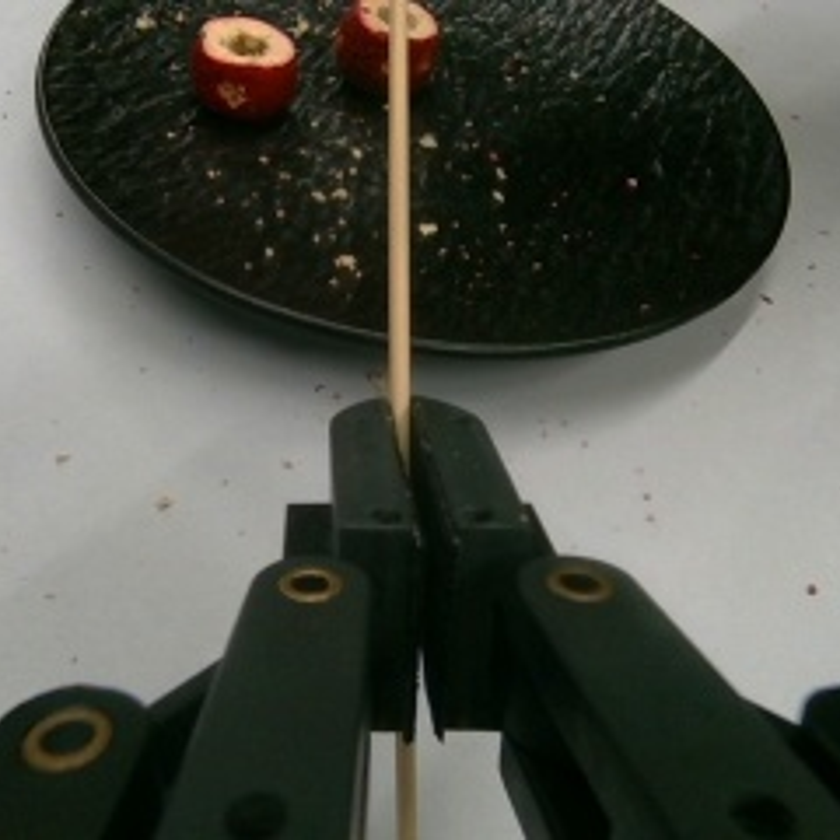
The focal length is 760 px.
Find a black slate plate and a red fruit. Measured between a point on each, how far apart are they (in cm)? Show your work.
Black slate plate: pixel (603, 173), depth ≈ 21.7 cm
Red fruit: pixel (246, 75), depth ≈ 20.2 cm
Gap across the image ≈ 10.3 cm
Depth gap = 21.7 - 20.2 = 1.5 cm
Total distance = √(gap across the image² + depth gap²) = √(10.3² + 1.5²) = 10.4 cm
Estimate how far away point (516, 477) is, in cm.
16.6
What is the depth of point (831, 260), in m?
0.220
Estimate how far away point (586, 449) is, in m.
0.172
